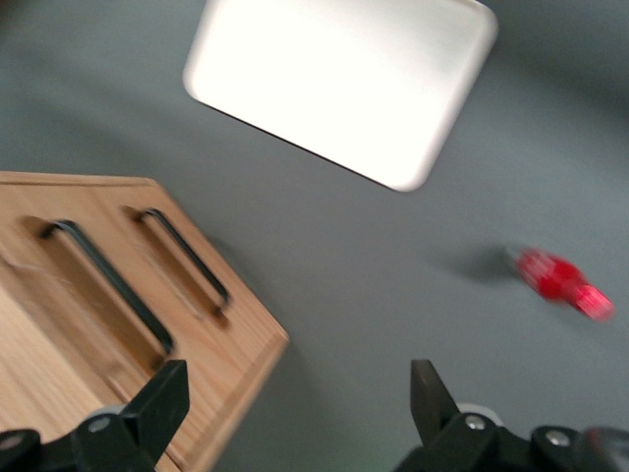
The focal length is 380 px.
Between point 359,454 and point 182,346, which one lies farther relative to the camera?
point 359,454

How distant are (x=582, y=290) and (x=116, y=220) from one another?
52.6 centimetres

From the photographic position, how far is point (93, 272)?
369 millimetres

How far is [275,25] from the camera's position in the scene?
1.796 ft

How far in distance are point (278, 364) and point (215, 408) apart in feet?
0.81

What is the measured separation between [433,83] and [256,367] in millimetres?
459

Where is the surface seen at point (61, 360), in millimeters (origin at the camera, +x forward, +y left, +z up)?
(288, 198, -95)

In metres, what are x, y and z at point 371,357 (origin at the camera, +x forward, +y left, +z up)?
(0.604, -0.083, -0.193)

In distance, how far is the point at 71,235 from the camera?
36.2cm

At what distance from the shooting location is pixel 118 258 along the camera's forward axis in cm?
41.6

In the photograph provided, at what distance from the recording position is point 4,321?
0.29 metres

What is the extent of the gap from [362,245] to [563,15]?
407 mm

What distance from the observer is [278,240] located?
598 millimetres

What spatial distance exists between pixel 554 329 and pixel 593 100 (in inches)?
12.76

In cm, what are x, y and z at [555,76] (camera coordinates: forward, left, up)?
(50.4, -31.8, 21.6)

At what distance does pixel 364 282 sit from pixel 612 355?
37.4 centimetres

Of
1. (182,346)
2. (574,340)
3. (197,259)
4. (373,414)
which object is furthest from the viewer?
(373,414)

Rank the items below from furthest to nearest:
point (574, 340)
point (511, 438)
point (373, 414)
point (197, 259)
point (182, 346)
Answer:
point (373, 414)
point (574, 340)
point (197, 259)
point (182, 346)
point (511, 438)

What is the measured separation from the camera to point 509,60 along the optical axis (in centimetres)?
51.0

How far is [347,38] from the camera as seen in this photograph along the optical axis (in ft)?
1.76

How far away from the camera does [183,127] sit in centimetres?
59.3

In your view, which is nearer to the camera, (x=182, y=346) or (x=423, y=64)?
(x=182, y=346)
